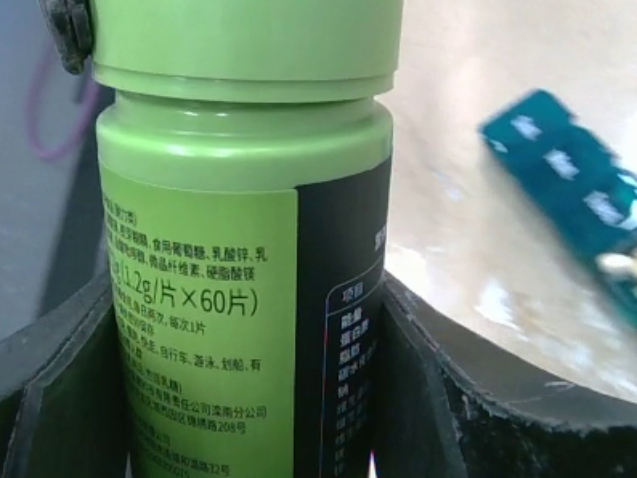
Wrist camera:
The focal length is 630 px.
The depth gap between the spot at pixel <414, 422> and the farther spot at pixel <485, 190> is 0.239 meters.
The depth of the spot at pixel <299, 50> is 0.079 meters.
From the lens, the spot at pixel <398, 202> is about 0.354 meters away.
